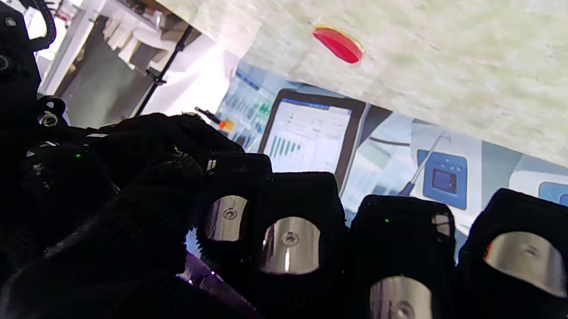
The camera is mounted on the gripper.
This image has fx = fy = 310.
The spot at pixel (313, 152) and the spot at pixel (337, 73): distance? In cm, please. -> 31.4 centimeters
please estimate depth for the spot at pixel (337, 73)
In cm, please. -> 61.1 centimeters
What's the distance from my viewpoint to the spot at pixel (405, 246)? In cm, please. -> 6.5 centimeters
